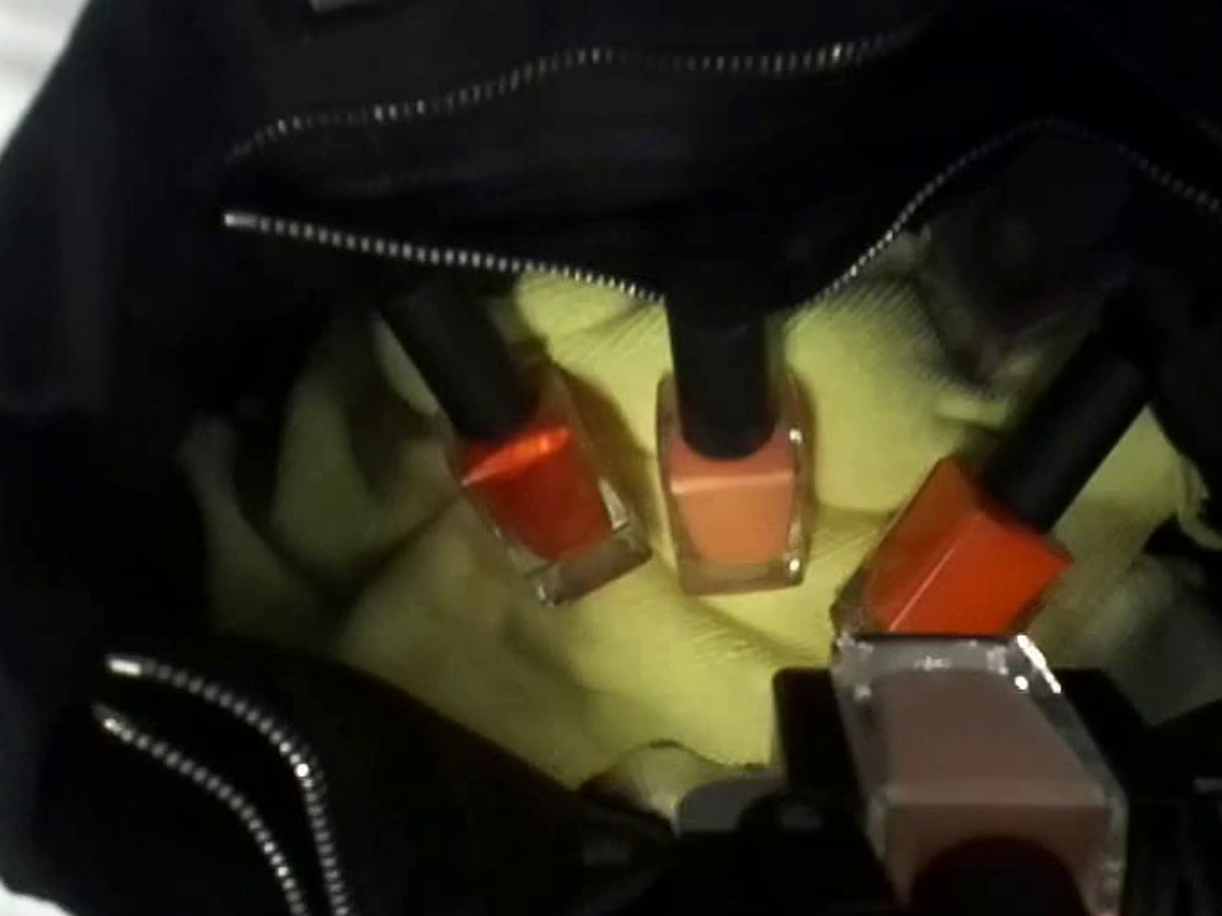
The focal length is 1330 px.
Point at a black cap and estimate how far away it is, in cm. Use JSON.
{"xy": [437, 321], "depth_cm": 23.2}
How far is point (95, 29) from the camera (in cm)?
15.9
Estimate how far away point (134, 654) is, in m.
0.182
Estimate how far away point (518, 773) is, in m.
0.255
